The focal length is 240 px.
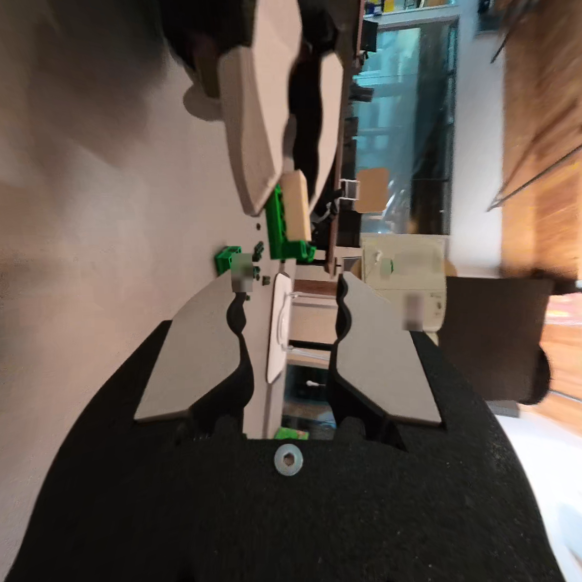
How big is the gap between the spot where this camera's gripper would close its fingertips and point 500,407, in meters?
4.16

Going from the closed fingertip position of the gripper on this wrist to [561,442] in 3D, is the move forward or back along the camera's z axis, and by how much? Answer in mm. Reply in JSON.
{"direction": "forward", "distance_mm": 2407}

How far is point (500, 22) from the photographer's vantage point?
12.469ft

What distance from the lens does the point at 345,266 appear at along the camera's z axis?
9.877 ft

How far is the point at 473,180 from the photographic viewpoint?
370.6cm

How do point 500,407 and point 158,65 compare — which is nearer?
point 158,65

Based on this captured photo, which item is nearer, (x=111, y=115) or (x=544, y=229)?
(x=111, y=115)

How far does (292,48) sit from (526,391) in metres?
0.80

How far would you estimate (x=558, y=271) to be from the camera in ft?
9.83

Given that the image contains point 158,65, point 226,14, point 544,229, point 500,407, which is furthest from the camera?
point 544,229

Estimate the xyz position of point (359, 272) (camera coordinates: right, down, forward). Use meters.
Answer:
(0.140, -0.038, 0.500)

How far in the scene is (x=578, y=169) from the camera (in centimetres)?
284.0

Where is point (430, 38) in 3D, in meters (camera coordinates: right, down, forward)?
(2.362, -4.265, 4.132)

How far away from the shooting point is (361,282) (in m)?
0.11

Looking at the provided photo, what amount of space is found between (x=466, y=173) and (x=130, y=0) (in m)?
4.83

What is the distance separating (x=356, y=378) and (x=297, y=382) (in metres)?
4.28

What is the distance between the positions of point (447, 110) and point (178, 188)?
5434 millimetres

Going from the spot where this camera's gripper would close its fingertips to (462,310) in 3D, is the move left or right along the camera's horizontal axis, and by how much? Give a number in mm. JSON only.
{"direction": "right", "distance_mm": 367}

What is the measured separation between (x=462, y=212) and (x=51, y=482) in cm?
467.3

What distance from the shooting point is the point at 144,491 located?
0.04 metres

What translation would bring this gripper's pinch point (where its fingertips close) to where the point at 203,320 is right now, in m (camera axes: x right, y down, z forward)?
(-0.033, 0.021, -0.053)

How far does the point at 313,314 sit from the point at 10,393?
3967mm

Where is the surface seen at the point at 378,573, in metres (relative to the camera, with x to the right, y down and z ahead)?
(0.013, 0.043, 0.037)

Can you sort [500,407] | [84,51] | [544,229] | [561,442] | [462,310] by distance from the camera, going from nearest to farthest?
[84,51] < [462,310] < [561,442] < [500,407] < [544,229]

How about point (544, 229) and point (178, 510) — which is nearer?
point (178, 510)

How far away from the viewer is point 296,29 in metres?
0.10

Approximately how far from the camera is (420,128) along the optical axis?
13.321 ft
